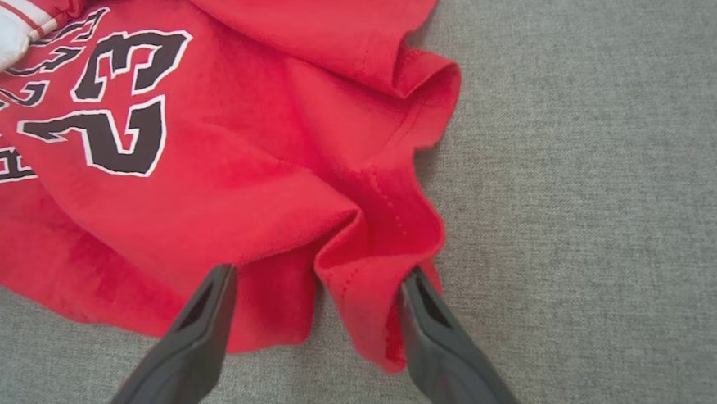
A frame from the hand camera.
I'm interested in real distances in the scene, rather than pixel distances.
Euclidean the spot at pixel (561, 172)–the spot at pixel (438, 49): 7.5 centimeters.
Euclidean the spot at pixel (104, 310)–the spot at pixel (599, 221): 19.0 centimeters.
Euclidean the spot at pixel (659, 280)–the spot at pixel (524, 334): 4.6 centimeters.
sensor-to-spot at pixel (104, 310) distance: 15.3 centimeters.
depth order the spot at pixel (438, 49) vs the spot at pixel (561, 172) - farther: The spot at pixel (438, 49).
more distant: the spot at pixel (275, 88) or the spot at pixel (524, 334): The spot at pixel (275, 88).
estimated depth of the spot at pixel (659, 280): 13.3 centimeters.
